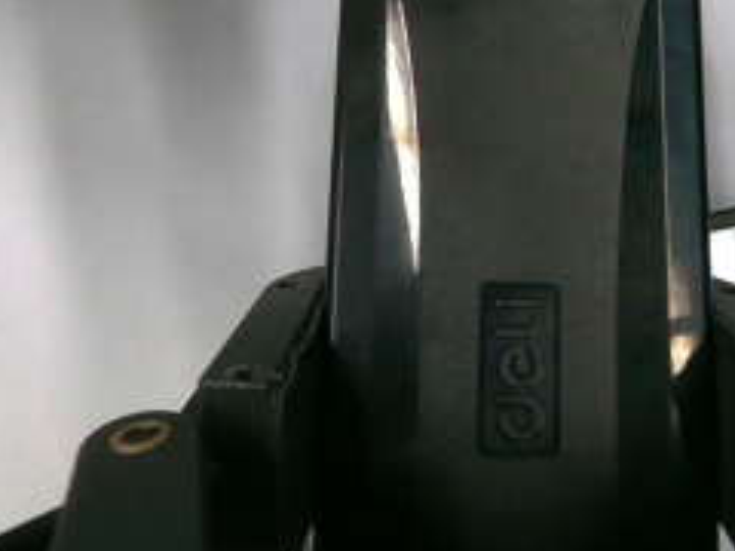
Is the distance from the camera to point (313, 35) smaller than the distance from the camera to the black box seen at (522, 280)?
no
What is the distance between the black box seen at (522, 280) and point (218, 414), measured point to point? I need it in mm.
36 mm
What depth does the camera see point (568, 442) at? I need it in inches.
2.9 in
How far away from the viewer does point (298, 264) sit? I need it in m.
0.120 m
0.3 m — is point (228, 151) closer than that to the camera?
yes
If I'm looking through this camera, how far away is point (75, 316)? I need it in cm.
12.4 cm
